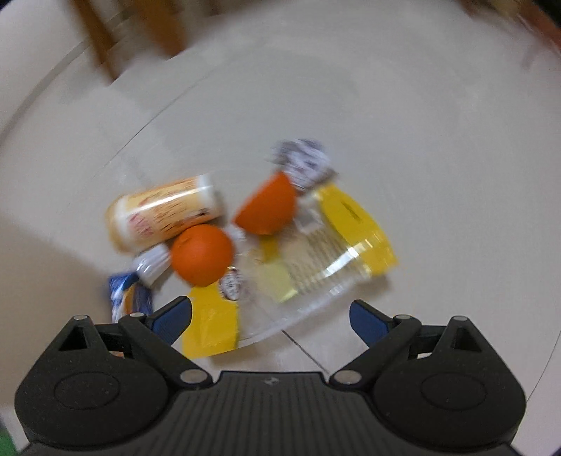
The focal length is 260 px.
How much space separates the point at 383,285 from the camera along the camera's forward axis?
265mm

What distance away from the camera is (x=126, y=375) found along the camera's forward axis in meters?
0.053

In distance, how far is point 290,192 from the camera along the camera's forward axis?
25.9cm

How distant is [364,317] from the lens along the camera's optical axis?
111mm

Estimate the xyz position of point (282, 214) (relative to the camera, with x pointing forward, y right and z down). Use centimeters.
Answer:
(26.3, 1.1, -3.3)

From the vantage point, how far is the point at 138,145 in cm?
43.2

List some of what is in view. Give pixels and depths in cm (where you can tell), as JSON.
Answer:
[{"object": "blue wrapper", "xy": [128, 295], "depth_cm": 26.2}, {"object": "yellow can", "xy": [165, 210], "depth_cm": 28.0}, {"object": "small patterned wrapper", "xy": [303, 160], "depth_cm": 30.5}, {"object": "yellow-and-clear plastic package", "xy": [337, 253]}]

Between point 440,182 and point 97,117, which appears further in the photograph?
point 97,117

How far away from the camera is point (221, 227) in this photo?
1.081 feet

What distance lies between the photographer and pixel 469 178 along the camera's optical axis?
0.292 m

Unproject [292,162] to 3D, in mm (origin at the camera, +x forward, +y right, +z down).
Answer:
(312, 27, -106)

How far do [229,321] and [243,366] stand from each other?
2.59 inches

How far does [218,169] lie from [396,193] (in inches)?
10.08

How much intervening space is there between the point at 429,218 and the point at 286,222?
0.616 feet

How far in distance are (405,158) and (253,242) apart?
0.817 feet

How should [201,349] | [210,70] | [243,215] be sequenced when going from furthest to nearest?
[210,70] > [243,215] > [201,349]

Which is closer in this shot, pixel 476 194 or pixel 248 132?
pixel 476 194

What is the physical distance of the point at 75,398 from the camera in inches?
1.53
